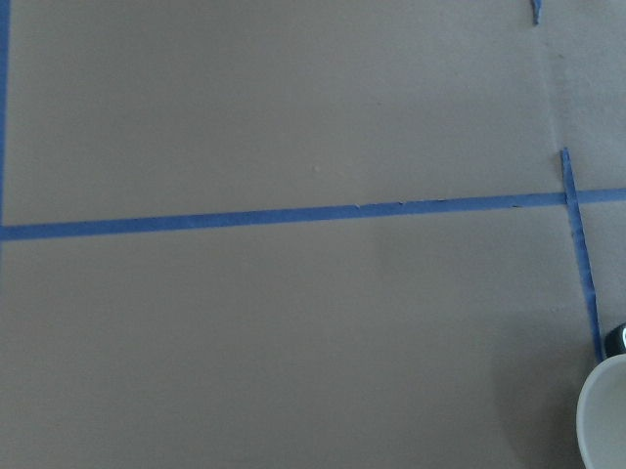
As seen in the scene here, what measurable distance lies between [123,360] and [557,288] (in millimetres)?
302

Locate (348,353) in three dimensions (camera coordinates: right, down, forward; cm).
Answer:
(2.3, 7.7, 30.3)

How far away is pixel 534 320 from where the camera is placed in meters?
0.326

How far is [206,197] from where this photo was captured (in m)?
0.308

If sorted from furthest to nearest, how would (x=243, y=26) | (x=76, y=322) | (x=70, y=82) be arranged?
1. (x=243, y=26)
2. (x=70, y=82)
3. (x=76, y=322)

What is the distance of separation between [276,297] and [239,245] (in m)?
0.043

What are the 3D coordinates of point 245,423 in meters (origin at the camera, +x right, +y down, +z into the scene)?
(-0.042, 0.117, 0.286)

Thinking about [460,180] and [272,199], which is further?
[460,180]

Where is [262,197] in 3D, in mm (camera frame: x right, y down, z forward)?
(-35, -27, 313)

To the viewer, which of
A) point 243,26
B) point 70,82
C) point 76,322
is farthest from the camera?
point 243,26

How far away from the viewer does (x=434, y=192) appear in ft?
1.089

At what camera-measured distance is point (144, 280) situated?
0.960 feet

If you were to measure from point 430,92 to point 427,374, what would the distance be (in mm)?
207

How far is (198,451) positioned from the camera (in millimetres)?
279

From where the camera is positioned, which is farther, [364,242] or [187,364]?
[364,242]

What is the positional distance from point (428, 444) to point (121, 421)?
195 mm

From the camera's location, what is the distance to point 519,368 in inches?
12.51

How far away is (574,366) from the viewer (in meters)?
0.324

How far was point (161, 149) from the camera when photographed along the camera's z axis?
309 millimetres

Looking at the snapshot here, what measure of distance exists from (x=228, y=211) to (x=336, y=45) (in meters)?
0.151

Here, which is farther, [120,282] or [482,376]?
[482,376]

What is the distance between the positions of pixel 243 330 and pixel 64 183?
0.151 meters

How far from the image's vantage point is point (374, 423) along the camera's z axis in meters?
0.297
